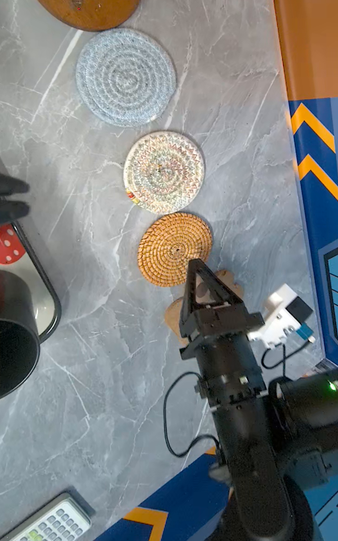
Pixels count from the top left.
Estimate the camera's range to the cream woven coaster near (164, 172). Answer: 37.7 cm
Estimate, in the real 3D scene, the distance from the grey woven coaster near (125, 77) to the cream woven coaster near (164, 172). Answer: 11.8 cm
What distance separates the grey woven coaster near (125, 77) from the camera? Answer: 31.0 cm
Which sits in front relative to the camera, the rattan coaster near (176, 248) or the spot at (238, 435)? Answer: the spot at (238, 435)
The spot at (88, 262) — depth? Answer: 39.5 cm
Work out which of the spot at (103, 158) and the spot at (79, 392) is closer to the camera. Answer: the spot at (103, 158)
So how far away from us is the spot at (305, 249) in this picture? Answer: 55.7 cm
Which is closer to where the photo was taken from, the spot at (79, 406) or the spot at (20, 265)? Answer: the spot at (20, 265)
